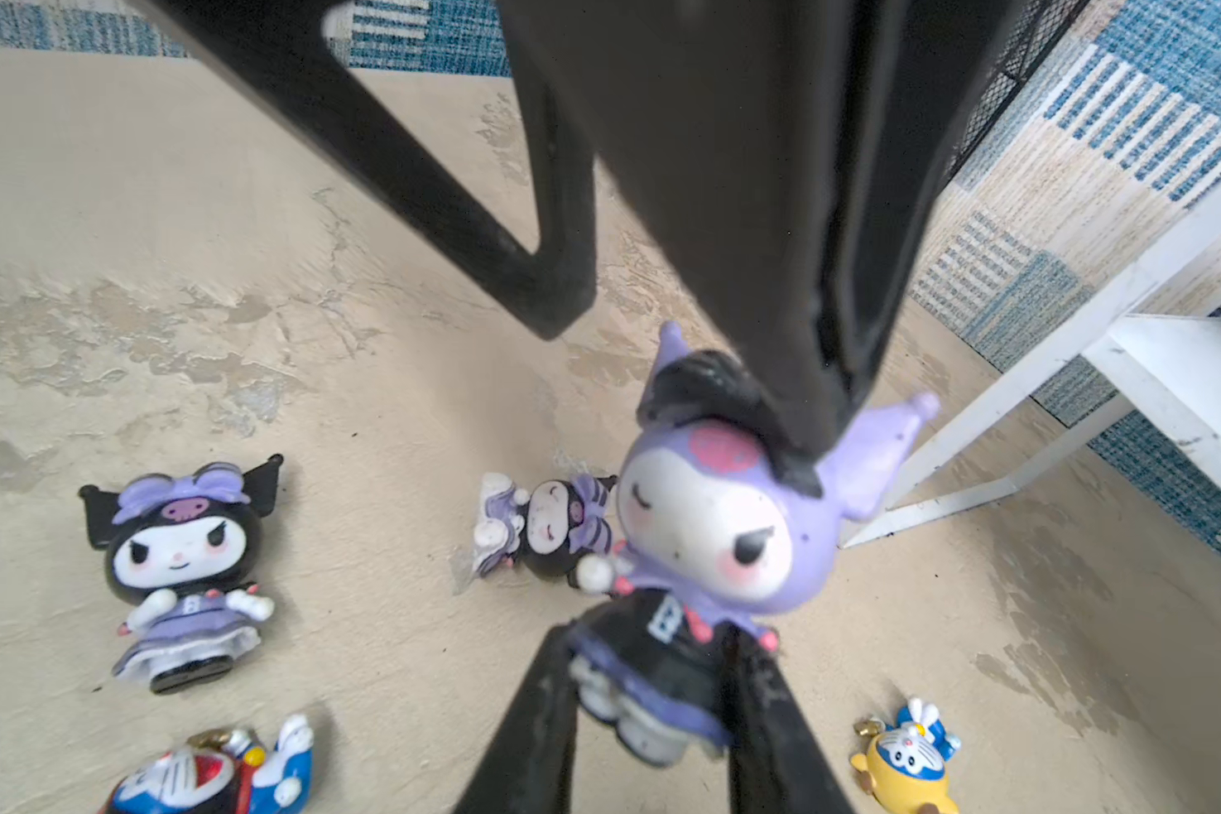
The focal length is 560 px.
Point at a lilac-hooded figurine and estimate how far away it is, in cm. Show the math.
Position in the image: (178, 531)
Endpoints: (181, 477), (217, 676)
Span in pixels = √((217 − 181)² + (676 − 477)²) = 202 px
True span ≈ 5.6 cm
Depth = focal length × true span / span in pixels = 560 × 5.6 / 202 = 15.5 cm
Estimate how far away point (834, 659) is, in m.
0.262
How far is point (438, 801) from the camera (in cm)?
17.2
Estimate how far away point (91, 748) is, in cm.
15.1
